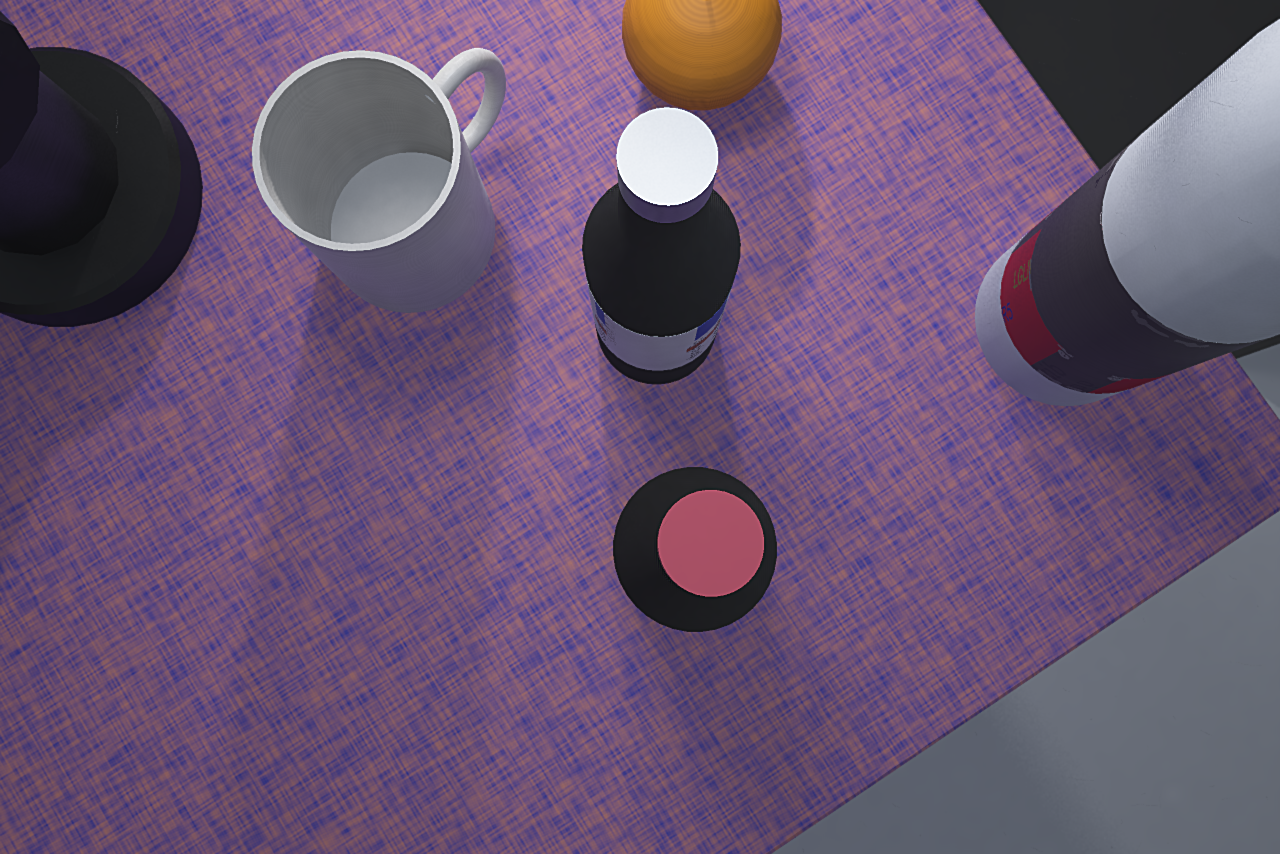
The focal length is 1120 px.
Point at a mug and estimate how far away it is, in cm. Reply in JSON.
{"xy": [382, 173], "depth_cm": 56.4}
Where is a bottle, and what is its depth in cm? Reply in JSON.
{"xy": [661, 250], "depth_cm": 37.2}
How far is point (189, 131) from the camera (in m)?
0.57
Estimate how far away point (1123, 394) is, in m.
0.55
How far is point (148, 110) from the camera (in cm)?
53.6
